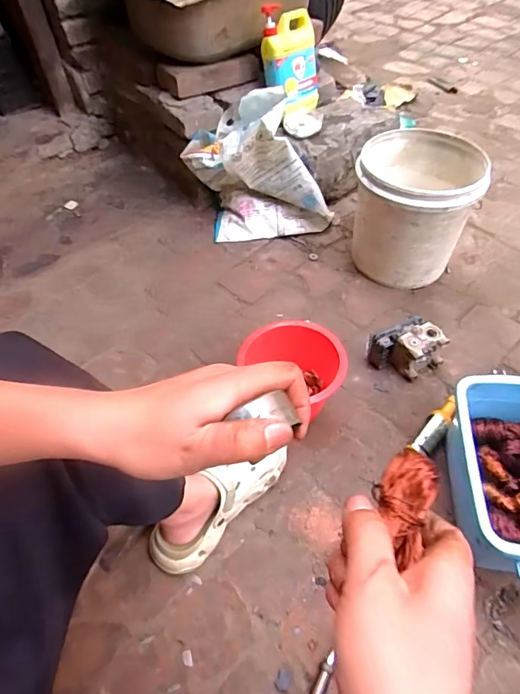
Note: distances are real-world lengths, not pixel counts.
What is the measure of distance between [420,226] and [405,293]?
16.8 centimetres

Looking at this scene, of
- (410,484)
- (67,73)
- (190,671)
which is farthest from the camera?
(67,73)

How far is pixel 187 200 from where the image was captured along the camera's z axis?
126.2 centimetres

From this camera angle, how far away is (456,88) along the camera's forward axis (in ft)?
4.902

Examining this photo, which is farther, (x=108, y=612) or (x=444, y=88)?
(x=444, y=88)

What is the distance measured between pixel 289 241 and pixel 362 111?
0.369m

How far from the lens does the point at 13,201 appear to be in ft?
4.353

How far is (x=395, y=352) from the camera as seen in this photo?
846 mm

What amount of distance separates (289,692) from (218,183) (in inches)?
41.09

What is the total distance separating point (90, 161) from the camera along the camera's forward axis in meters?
1.399

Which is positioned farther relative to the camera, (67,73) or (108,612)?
(67,73)

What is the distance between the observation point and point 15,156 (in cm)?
132.2

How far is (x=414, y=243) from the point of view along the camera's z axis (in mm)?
907

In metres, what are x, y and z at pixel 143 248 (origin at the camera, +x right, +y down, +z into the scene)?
(-0.298, -0.252, 1.175)

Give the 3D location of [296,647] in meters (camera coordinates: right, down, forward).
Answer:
(0.051, 0.412, 0.628)

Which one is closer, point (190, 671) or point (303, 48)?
point (190, 671)

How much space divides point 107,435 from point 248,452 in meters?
0.081

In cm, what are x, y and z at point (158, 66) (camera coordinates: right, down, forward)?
(-23.6, -65.4, 106.8)

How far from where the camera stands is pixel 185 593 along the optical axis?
0.677 metres

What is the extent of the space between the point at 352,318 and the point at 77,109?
1.073 meters

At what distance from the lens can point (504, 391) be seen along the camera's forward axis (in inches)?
27.30

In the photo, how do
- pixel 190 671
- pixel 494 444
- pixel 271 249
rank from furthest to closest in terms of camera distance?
1. pixel 271 249
2. pixel 494 444
3. pixel 190 671

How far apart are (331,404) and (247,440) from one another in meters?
0.648
